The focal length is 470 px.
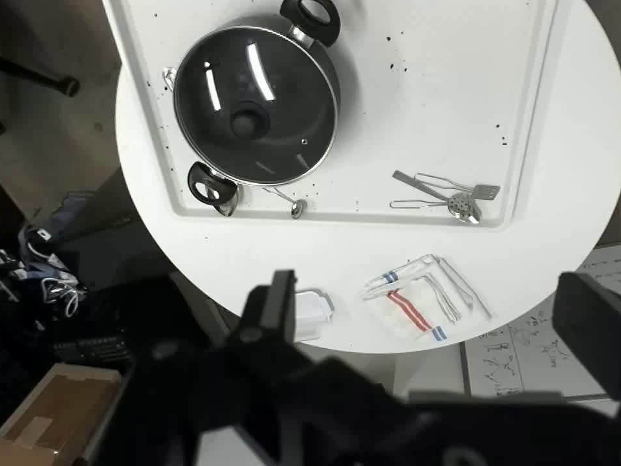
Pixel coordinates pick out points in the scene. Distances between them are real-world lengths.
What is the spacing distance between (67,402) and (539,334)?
147.8 cm

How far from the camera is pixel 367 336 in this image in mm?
1104

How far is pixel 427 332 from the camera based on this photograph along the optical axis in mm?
1043

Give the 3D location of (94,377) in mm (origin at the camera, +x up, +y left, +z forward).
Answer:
(-485, 722, 1628)

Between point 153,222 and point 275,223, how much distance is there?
0.27 metres

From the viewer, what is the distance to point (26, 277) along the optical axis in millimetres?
1535

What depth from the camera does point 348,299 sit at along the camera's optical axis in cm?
103.9

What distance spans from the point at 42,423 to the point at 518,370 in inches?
56.45

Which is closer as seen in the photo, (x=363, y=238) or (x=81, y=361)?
(x=363, y=238)

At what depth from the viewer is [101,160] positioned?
188.7cm

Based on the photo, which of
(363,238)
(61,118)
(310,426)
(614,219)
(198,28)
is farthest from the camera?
(61,118)

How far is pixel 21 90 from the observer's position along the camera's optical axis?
177.8cm

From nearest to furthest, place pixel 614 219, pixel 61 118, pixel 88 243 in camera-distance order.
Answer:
pixel 88 243 < pixel 614 219 < pixel 61 118

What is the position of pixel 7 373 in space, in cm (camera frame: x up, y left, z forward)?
(-47.5, 101.9, 165.6)

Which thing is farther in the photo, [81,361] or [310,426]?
[81,361]

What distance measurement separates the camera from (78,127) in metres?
1.82

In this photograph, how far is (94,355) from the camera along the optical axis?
5.516 ft

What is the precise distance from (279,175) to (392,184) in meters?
0.21

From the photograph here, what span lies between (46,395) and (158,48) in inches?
51.40

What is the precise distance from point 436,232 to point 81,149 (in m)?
1.53

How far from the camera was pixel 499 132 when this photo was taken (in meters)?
0.75

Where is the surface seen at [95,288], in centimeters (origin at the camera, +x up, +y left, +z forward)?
(-16.5, 63.3, 143.7)

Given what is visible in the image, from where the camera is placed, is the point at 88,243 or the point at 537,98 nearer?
the point at 537,98
